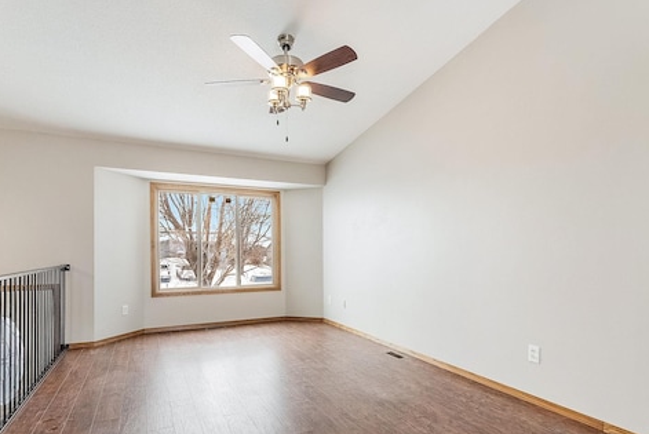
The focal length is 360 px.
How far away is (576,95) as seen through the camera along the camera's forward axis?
259 cm

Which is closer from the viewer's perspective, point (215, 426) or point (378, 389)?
point (215, 426)

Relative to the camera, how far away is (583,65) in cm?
257

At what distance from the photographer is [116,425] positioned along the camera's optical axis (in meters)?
2.30

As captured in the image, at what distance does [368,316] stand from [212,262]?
2564 millimetres

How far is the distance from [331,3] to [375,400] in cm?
304

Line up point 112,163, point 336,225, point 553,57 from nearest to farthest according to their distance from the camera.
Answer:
point 553,57
point 112,163
point 336,225

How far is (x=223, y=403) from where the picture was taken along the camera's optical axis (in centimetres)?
266

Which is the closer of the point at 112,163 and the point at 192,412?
the point at 192,412

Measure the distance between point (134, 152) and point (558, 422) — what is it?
5118 millimetres

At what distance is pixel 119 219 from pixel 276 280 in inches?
96.1

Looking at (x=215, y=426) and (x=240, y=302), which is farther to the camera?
(x=240, y=302)

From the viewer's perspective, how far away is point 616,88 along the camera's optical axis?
93.6 inches

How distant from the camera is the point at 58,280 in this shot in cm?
402

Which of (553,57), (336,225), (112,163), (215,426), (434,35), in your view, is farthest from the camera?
(336,225)

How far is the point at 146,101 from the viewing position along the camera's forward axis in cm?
376

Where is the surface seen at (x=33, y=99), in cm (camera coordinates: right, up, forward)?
(-281, 111, 359)

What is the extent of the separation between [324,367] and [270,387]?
2.34 ft

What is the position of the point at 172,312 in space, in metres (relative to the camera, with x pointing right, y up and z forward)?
(-2.21, -1.40, 5.13)

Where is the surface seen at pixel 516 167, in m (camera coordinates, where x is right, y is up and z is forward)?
(1.54, 0.38, 2.95)

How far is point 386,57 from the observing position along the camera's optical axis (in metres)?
3.52

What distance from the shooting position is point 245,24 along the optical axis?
291 cm

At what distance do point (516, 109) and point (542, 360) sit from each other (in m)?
1.97
